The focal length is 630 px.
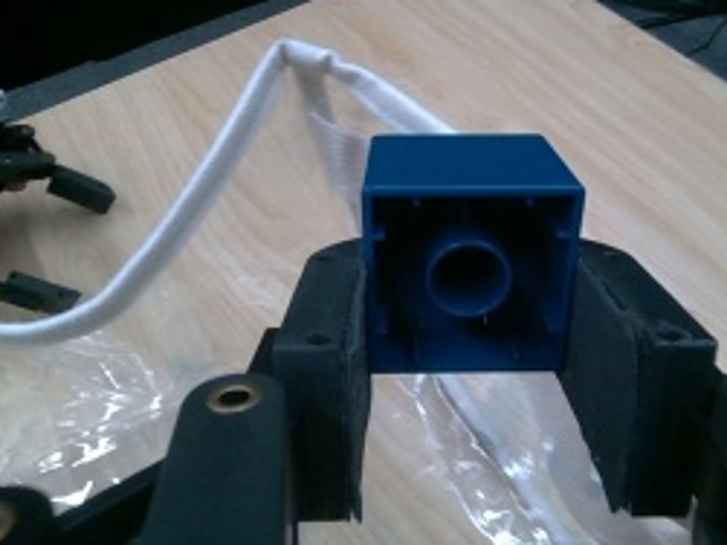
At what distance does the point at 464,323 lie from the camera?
0.366ft

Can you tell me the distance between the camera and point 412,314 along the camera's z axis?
11.1 cm

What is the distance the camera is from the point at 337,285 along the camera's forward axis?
90mm

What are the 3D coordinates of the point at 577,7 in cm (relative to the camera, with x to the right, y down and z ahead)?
(19.0, -23.4, 53.2)

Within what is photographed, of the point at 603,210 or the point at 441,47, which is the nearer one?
the point at 603,210

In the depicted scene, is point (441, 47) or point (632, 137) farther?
point (441, 47)

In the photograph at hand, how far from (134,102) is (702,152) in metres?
0.436

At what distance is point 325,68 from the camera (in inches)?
7.56

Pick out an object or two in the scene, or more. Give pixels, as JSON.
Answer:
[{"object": "blue brick", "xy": [470, 253]}]

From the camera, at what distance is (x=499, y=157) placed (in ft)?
0.332

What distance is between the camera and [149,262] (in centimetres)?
16.6

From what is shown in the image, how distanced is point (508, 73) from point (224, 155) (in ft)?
1.217

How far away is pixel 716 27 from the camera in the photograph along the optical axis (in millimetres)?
1481

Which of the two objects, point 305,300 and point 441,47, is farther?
point 441,47

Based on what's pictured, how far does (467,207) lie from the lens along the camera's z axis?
0.099m

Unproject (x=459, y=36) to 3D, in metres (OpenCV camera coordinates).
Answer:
(0.082, -0.202, 0.524)

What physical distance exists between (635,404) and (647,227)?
35.5 cm

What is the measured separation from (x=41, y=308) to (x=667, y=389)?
0.388m
